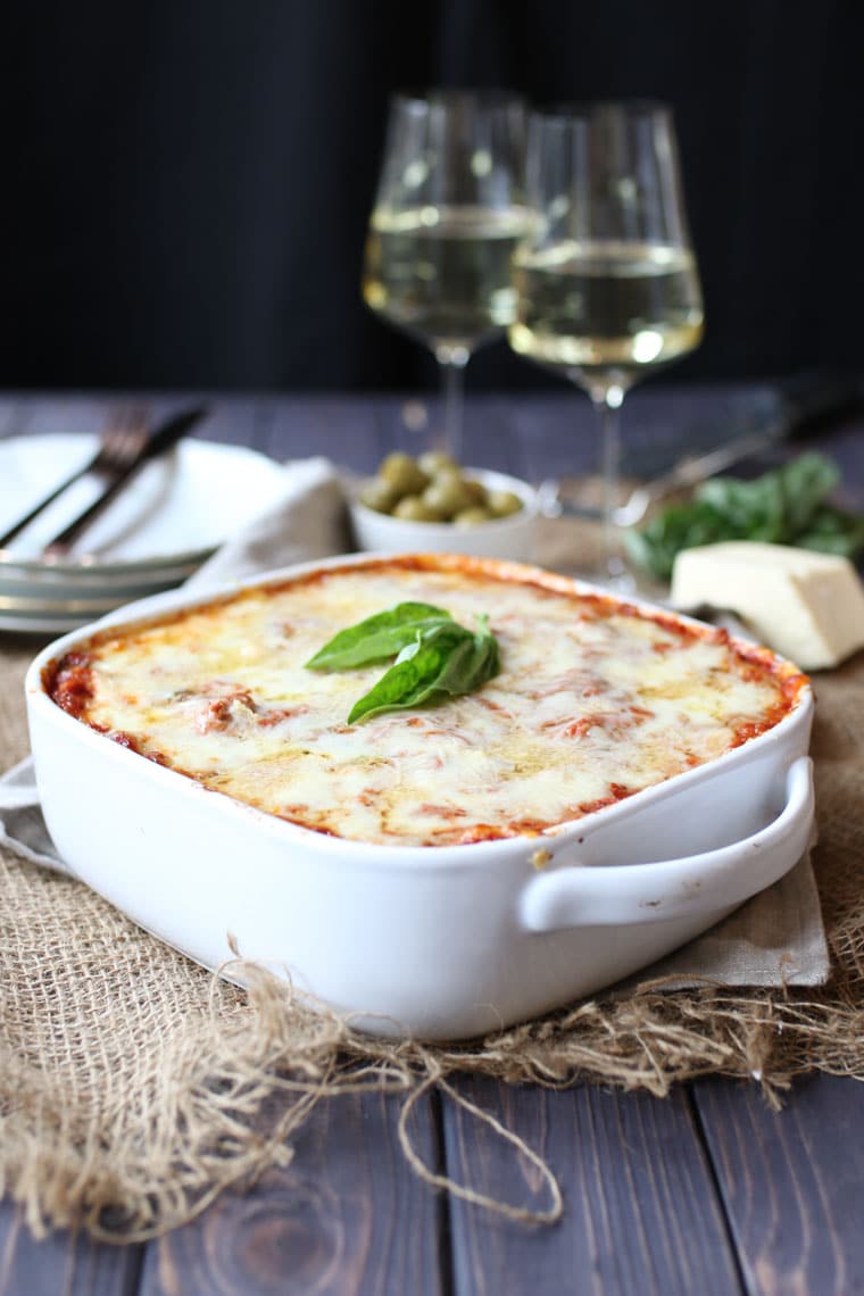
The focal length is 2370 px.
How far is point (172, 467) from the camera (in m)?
1.26
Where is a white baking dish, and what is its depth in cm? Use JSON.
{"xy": [421, 898], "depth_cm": 81.0}
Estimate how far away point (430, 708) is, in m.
0.91
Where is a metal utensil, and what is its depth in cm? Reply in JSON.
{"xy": [124, 474], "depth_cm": 123.9}
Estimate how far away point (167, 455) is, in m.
1.27
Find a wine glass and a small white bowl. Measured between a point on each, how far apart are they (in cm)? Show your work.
Wine glass: at (606, 268), depth ≈ 118.2 cm
Small white bowl: at (451, 533), depth ≈ 117.1 cm
Gap in the image plane ≈ 15.4 cm
Depth gap = 118.2 - 117.1 = 1.1 cm
Straight-line distance = sqrt(gap in the image plane^2 + depth gap^2) = sqrt(15.4^2 + 1.1^2) = 15.4 cm
